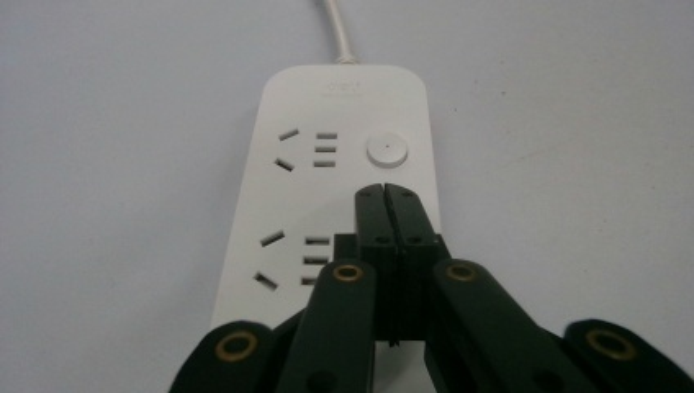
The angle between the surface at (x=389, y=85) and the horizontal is 1 deg.
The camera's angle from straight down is 30 deg.
